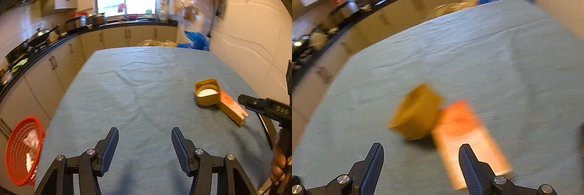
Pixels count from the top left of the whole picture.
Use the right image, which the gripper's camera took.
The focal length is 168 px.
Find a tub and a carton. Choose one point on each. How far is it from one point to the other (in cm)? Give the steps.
Tub: pixel (416, 112), depth ≈ 17.5 cm
Carton: pixel (468, 139), depth ≈ 15.9 cm
Difference in the image plane ≈ 5.8 cm
Depth difference = 17.5 - 15.9 = 1.6 cm
Distance = sqrt(difference in the image plane^2 + depth difference^2) = sqrt(5.8^2 + 1.6^2) = 6.0 cm
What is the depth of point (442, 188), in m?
0.157
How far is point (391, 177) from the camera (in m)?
0.193
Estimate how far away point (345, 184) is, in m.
0.070
